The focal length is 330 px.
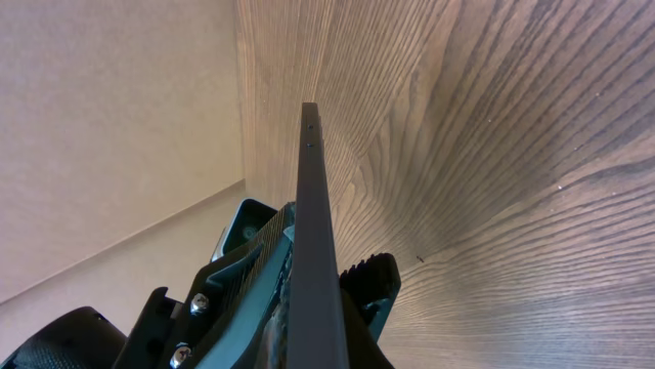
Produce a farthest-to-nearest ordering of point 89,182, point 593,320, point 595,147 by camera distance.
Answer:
point 89,182 → point 593,320 → point 595,147

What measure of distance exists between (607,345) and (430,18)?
26.4cm

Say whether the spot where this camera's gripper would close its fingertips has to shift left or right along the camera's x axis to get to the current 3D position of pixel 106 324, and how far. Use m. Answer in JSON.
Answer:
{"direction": "left", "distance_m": 0.129}

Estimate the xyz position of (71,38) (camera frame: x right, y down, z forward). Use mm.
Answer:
(-254, -144, 329)

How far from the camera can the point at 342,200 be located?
1.485 feet

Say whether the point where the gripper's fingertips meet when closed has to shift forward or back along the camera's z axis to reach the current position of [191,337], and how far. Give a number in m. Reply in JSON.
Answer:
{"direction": "forward", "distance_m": 0.029}

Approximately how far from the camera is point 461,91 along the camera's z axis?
22.5 centimetres

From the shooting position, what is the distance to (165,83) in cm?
44.5

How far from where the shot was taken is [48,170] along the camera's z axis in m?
0.438

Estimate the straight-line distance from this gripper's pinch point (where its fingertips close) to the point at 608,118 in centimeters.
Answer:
17.5

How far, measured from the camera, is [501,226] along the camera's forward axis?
258 mm

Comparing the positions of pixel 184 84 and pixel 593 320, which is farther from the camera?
pixel 184 84

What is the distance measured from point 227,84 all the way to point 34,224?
364 mm

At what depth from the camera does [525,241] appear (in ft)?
0.811

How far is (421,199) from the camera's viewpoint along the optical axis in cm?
31.8

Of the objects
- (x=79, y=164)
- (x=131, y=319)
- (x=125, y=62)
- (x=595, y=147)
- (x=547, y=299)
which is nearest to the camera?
(x=595, y=147)

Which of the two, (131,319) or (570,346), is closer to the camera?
(570,346)

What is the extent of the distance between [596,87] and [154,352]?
0.240m

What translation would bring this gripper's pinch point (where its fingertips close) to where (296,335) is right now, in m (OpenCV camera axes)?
(-0.005, -0.005, -0.030)

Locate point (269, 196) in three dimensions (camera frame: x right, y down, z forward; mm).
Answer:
(-119, 29, 722)

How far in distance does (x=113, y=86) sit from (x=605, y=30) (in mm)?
461

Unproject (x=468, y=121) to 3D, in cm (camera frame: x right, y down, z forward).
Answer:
(10.1, -4.3, 23.3)

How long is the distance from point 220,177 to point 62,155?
1.080ft

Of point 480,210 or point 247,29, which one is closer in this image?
point 480,210

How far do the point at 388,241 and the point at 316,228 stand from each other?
0.343 m

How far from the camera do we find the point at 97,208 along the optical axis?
563 millimetres

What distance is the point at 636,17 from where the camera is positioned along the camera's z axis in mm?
142
